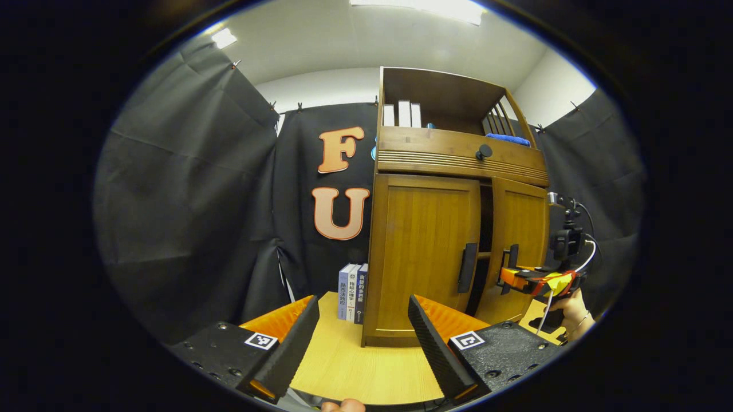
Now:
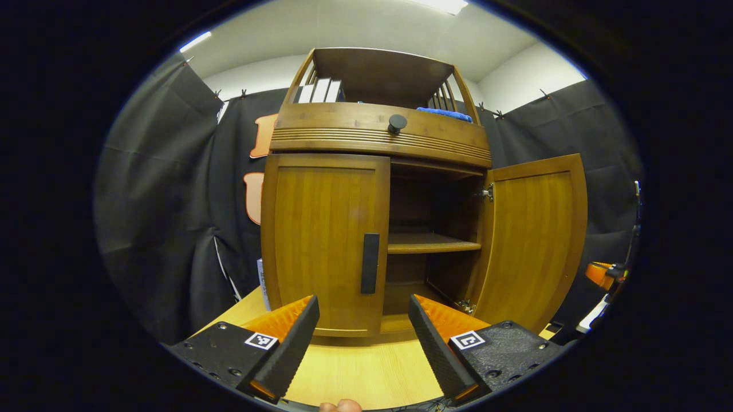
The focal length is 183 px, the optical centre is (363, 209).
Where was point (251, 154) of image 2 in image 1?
[319, 169]
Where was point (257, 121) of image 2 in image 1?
[322, 136]
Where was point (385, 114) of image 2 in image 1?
[470, 142]
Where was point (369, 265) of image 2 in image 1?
[466, 270]
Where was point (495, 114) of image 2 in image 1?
[536, 128]
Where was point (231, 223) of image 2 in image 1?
[294, 235]
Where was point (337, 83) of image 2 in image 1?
[416, 107]
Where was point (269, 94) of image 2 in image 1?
[328, 109]
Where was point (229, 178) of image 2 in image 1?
[294, 191]
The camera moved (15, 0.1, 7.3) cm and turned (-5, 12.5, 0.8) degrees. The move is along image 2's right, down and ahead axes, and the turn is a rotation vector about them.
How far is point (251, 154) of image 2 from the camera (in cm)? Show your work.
Same point in image 1: (319, 169)
Lens distortion: too large to triangulate
Depth by eye: about 85.4 cm
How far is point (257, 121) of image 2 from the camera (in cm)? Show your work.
Same point in image 1: (322, 136)
Lens distortion: too large to triangulate
Depth by eye: about 85.1 cm
